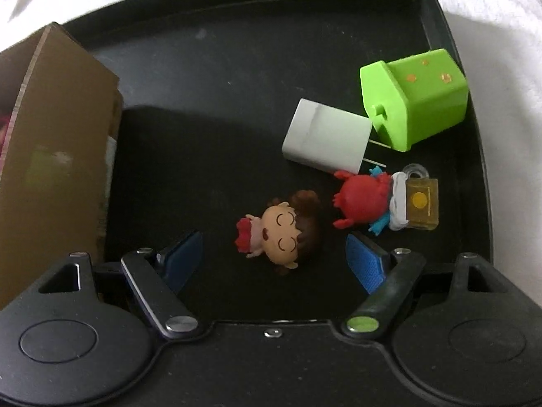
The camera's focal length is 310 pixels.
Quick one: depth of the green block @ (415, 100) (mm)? 140
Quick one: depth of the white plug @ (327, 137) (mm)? 172
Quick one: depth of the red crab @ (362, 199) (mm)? 155
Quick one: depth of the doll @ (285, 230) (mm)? 150
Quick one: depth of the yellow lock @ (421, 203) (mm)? 149
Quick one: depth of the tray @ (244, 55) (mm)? 223
